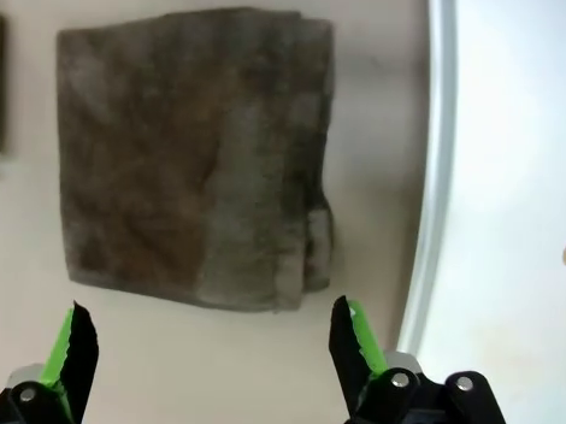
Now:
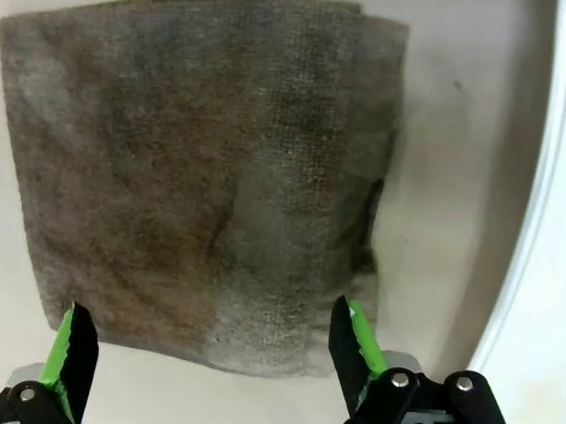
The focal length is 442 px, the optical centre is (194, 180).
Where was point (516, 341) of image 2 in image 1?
[462, 281]
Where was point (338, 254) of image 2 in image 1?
[294, 191]
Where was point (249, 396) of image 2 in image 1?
[234, 348]
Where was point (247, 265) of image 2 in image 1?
[226, 203]
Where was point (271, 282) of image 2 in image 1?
[244, 216]
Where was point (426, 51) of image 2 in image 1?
[350, 41]
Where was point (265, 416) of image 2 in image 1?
[248, 370]
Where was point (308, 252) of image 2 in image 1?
[270, 188]
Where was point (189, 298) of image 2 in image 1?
[183, 239]
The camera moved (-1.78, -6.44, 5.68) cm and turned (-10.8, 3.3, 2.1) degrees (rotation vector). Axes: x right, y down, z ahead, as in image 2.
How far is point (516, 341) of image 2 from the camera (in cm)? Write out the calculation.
Match in image 1: (462, 281)
Lens distortion: too large to triangulate
Depth ~ 15.4 cm
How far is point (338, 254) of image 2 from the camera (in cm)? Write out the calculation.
Match in image 1: (294, 191)
Lens distortion: too large to triangulate
Depth ~ 15.8 cm
